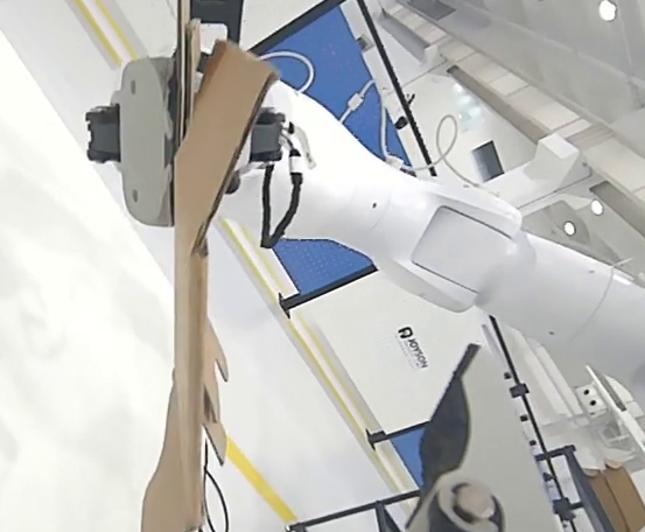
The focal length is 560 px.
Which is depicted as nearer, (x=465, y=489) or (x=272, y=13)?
(x=465, y=489)

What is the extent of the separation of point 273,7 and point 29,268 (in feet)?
8.975

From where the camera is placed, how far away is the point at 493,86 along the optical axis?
6448mm

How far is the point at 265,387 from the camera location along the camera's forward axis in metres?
2.727

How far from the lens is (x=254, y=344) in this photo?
2.852m

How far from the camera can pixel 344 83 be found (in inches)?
119.44

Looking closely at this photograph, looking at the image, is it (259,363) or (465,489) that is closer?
(465,489)

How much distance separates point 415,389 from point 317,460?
1240mm

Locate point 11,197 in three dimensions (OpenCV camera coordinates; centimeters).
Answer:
(-27.4, -6.5, 45.9)

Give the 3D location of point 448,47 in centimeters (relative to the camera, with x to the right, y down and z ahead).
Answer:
(129.0, -230.5, 663.4)

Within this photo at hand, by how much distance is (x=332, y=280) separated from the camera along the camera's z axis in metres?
3.558

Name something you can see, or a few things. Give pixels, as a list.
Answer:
- carton (193, 246)

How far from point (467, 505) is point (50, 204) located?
52.9 centimetres

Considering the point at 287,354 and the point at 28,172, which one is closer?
the point at 28,172

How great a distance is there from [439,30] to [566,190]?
221.4 centimetres

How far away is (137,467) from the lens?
0.481 m

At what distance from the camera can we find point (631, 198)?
557.1cm

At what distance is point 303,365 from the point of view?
3.477 m
